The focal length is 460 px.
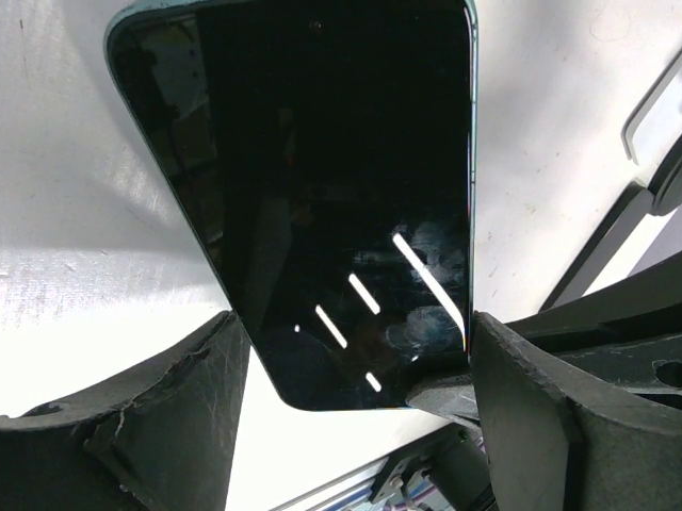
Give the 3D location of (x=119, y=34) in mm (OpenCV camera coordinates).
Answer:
(-42, -42, 90)

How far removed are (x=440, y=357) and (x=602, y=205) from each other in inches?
11.76

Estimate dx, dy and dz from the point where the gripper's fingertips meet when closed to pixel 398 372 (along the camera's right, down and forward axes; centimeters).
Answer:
(1.2, 1.8, 0.0)

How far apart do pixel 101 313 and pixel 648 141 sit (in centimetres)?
36.3

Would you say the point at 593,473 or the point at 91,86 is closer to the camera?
the point at 593,473

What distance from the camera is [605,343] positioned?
14.6 centimetres

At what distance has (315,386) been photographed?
0.155 metres

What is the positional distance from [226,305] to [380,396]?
0.065m

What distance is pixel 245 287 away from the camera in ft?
0.421

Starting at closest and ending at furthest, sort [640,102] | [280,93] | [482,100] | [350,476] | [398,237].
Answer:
[280,93], [398,237], [482,100], [640,102], [350,476]

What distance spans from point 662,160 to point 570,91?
236 millimetres

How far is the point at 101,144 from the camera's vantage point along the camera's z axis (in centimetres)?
11.5

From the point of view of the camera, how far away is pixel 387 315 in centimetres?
13.4

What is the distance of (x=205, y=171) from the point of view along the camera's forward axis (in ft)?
0.351

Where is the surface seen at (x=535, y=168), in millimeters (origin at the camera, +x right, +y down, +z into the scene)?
(111, -50, 259)

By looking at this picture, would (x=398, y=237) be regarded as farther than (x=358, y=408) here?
No

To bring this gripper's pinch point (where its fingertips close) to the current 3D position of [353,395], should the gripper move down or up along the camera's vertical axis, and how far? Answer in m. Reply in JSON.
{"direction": "down", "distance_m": 0.028}

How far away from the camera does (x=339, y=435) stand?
303mm

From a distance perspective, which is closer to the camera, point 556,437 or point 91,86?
point 556,437

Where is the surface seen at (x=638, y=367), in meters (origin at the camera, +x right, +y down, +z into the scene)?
(0.090, 0.034, 0.134)

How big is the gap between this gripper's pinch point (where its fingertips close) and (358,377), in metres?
0.020

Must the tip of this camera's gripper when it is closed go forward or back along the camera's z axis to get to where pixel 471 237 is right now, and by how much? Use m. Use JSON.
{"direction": "back", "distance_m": 0.032}

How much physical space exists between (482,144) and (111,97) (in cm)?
15.9

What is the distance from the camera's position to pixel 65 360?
144 mm

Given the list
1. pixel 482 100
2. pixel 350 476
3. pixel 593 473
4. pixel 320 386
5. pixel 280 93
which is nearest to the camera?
pixel 593 473

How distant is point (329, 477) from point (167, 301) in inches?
9.43

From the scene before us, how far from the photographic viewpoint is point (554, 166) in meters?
0.273
